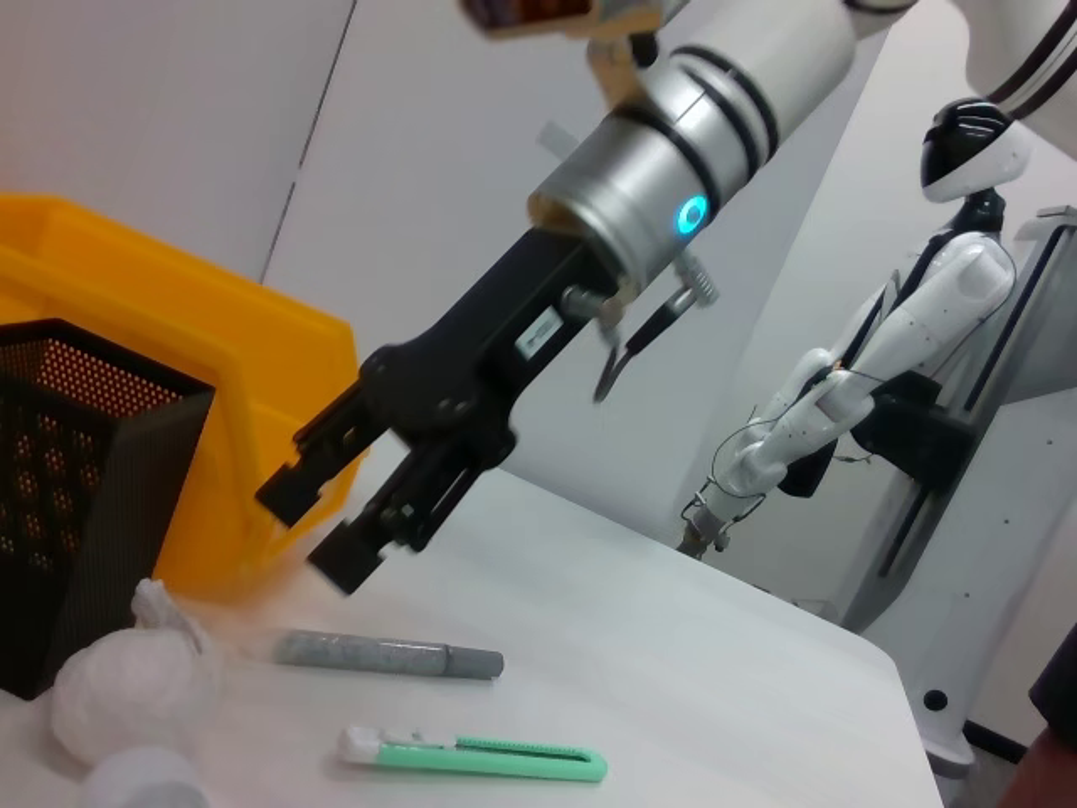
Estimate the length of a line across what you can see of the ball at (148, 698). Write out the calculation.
Actual size ≈ 4.8 cm
Endpoints: (91, 645), (190, 738)
Size in the image = √((190 - 91)² + (738 - 645)²) = 136 px
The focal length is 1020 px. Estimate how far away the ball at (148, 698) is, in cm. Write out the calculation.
Depth = focal length × actual size / size in the image = 1020 × 4.8 / 136 = 36.0 cm
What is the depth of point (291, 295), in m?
0.896
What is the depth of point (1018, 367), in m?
1.908
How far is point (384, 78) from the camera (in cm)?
84.9
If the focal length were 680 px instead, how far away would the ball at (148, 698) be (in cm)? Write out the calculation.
Depth = focal length × actual size / size in the image = 680 × 4.8 / 136 = 24.0 cm
